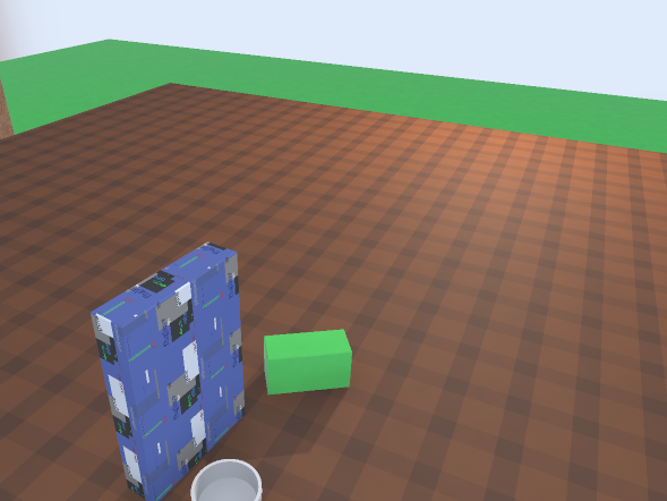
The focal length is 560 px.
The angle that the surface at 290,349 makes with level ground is 0 deg.
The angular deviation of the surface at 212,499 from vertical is 90 deg.
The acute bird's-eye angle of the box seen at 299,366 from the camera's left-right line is 12 deg.
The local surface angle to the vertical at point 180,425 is 0 deg.
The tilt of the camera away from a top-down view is 60 deg.
